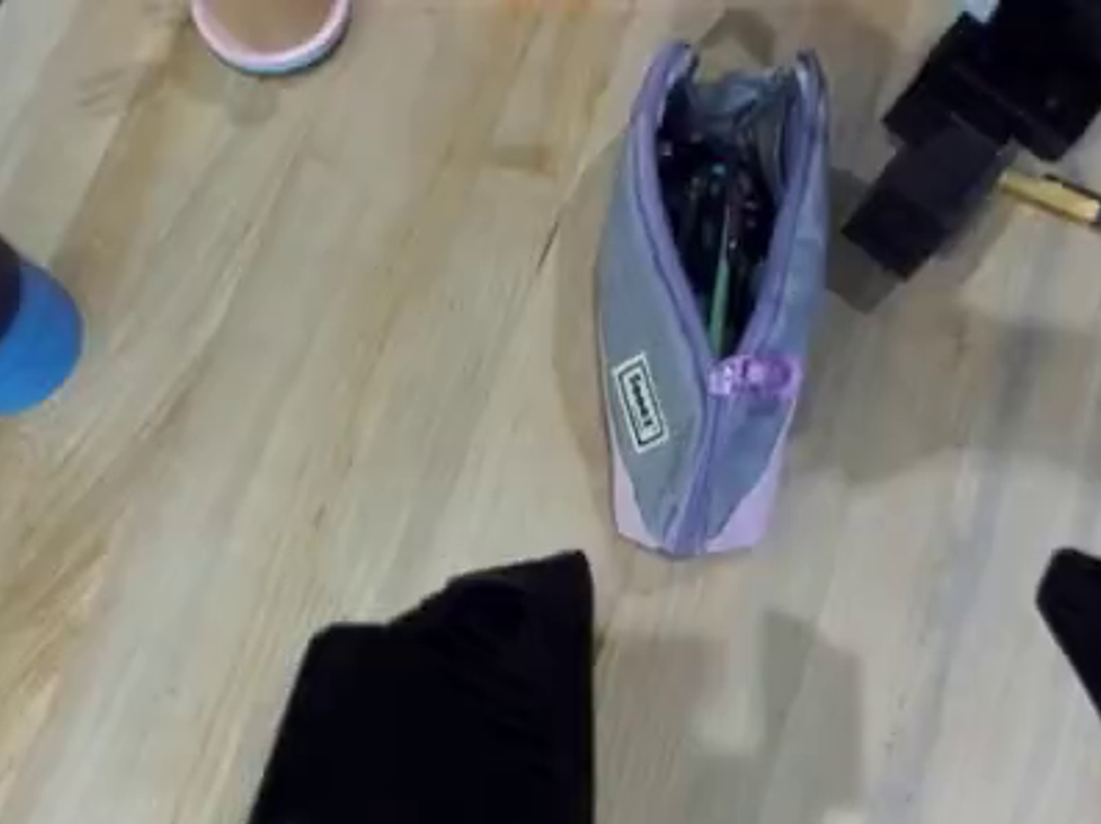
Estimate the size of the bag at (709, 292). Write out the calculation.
Real span ≈ 22.6 cm
Endpoints: (687, 557), (728, 76)
Span in pixels = √((728 - 687)² + (557 - 76)²) = 483 px
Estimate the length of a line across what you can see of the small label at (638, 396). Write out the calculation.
Real span ≈ 3.9 cm
Endpoints: (629, 363), (653, 448)
Span in pixels = √((653 - 629)² + (448 - 363)²) = 88 px
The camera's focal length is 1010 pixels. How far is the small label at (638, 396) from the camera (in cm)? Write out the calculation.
Distance = focal length · real span / span in pixels = 1010 · 3.9 / 88 = 44.8 cm
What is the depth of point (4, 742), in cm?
45.5
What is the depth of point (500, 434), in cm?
49.0
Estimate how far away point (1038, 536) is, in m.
0.487
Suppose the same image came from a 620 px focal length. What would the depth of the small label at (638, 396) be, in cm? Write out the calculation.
Distance = focal length · real span / span in pixels = 620 · 3.9 / 88 = 27.5 cm
